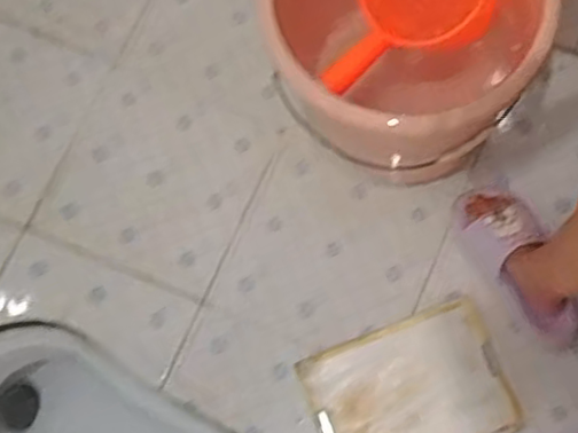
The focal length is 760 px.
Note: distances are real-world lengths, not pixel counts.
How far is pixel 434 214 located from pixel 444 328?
0.18m

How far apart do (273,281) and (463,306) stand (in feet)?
0.96

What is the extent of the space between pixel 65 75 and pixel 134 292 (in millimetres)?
385

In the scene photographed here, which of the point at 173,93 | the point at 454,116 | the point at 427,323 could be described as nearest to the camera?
the point at 454,116

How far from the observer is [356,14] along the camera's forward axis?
3.721 ft

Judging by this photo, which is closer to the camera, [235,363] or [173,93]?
[235,363]

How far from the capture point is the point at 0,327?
1.20 meters

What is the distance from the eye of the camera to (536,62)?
0.87 m

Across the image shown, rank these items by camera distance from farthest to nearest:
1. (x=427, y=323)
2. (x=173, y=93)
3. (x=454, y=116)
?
(x=173, y=93) > (x=427, y=323) > (x=454, y=116)

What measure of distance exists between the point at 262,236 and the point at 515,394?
0.45 meters

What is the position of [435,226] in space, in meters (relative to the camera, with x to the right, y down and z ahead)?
(0.228, 0.015, 1.159)

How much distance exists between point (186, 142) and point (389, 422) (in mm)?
544

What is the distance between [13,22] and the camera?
1333mm

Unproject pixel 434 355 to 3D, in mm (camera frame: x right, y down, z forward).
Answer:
(218, 209, 1110)

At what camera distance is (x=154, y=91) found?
1281mm

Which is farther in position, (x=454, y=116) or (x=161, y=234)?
(x=161, y=234)

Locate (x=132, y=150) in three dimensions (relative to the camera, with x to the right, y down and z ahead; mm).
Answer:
(-241, -102, 1259)

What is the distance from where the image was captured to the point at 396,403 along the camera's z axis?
43.32 inches

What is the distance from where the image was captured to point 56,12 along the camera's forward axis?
1333mm

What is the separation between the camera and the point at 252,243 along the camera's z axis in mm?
1191

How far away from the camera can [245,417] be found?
1.11 metres

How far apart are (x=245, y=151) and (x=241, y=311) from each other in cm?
25.2
